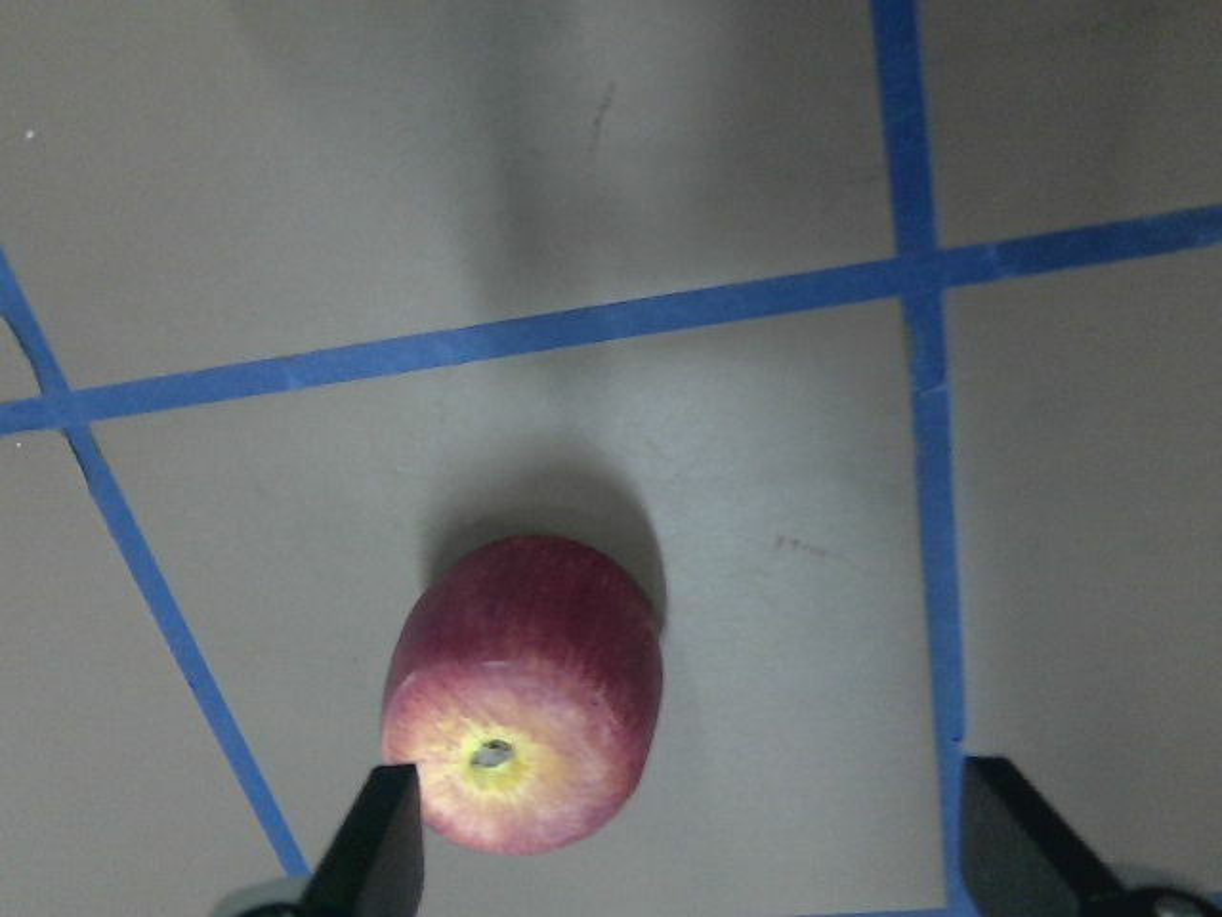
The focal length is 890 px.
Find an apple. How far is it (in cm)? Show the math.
Pixel: (526, 698)
Edges: (485, 850), (562, 538)
Size in pixels = sqrt((562 - 485)^2 + (850 - 538)^2) = 321 px
Actual size: about 8.2 cm
Depth = focal length * actual size / size in pixels = 890 * 8.2 / 321 = 22.7 cm
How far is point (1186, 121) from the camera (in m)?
0.193
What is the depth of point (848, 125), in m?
0.199
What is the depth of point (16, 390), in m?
0.243
